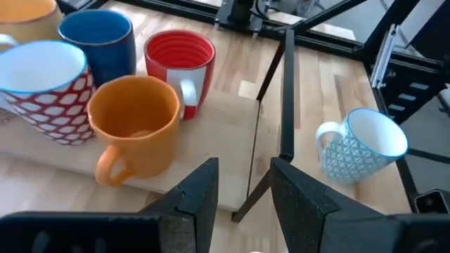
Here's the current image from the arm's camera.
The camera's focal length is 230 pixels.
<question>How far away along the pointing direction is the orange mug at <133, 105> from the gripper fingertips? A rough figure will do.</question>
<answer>7 inches forward.</answer>
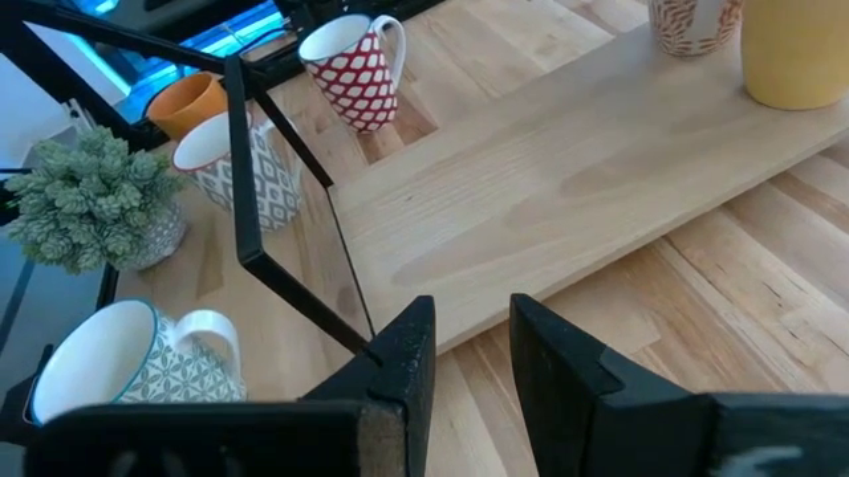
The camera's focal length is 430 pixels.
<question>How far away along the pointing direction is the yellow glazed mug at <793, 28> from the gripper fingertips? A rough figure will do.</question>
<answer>7 inches forward.</answer>
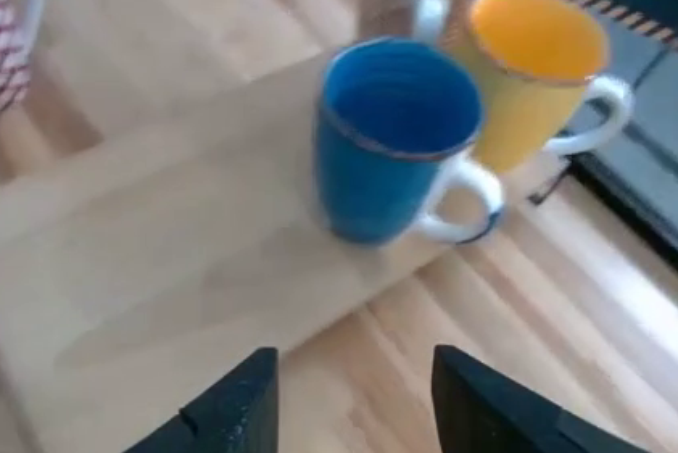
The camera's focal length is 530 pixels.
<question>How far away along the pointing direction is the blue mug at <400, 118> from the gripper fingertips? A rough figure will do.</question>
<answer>9 inches forward.</answer>
